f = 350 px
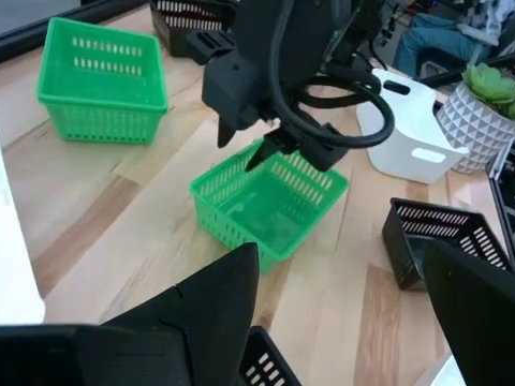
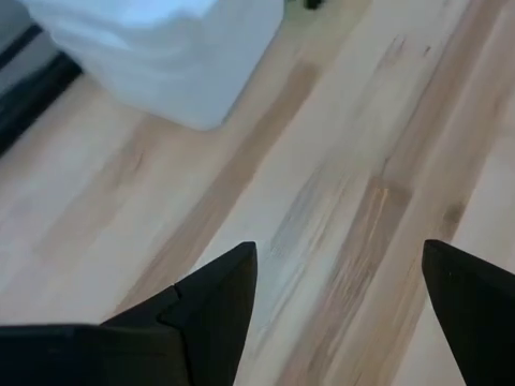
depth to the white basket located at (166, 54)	25.2 cm
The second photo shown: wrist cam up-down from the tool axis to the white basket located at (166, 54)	Up 6.8 cm
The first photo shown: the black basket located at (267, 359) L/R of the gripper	Left
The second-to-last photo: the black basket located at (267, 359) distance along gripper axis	10.7 cm
